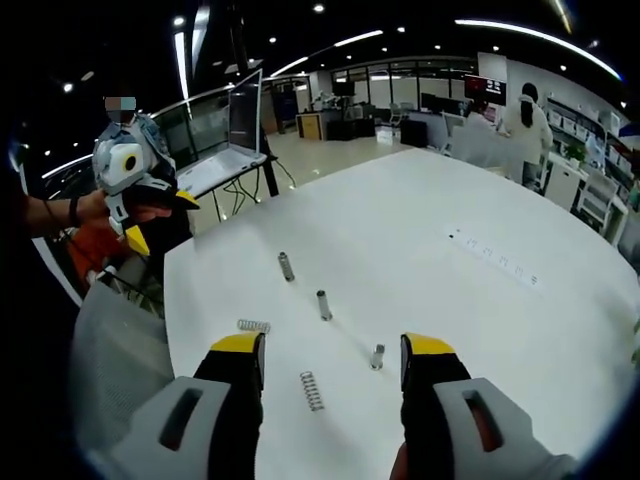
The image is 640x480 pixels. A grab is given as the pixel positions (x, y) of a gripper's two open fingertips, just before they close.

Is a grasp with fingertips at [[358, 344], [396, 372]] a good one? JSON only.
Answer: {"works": true}

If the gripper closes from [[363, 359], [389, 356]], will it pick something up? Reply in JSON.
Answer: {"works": true}

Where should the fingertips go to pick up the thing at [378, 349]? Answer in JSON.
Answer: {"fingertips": [[375, 342], [377, 371]]}

